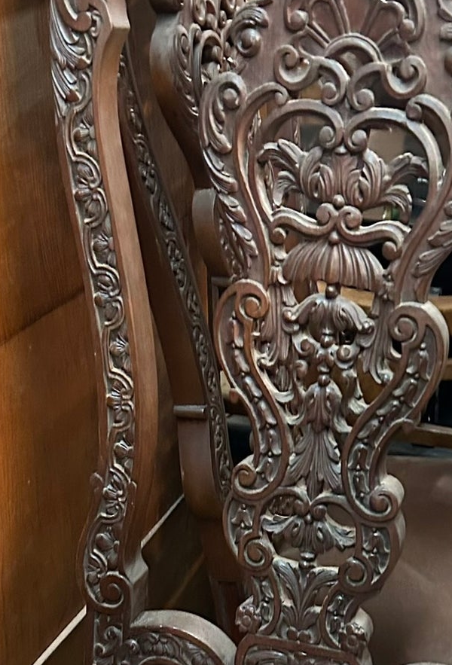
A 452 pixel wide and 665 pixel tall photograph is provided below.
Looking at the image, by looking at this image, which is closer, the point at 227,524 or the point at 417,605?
the point at 227,524

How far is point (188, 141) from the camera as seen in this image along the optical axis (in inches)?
39.6

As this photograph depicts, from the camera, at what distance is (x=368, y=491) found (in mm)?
891

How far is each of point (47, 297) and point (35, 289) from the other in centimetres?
2

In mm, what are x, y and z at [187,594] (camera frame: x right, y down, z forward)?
(-50, 337, 1433)

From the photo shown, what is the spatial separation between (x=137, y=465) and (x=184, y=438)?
16 cm

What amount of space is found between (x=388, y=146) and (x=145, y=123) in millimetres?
941

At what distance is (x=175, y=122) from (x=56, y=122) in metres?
0.11

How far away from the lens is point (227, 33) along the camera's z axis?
2.92 ft

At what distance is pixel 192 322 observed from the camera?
1.09 m

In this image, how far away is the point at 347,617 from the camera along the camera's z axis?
0.91 m

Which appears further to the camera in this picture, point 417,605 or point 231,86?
point 417,605

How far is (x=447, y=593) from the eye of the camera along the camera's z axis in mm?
1152

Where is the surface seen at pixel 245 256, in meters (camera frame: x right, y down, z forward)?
(0.01, -0.06, 0.88)

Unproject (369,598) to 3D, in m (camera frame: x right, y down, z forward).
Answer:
(0.12, 0.22, 0.92)

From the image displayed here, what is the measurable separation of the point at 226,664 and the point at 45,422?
0.28 m

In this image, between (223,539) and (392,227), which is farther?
(223,539)

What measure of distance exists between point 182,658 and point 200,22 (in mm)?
536

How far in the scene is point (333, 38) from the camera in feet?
2.79

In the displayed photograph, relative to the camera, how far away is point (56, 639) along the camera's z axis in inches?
44.3

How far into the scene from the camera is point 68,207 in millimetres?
946
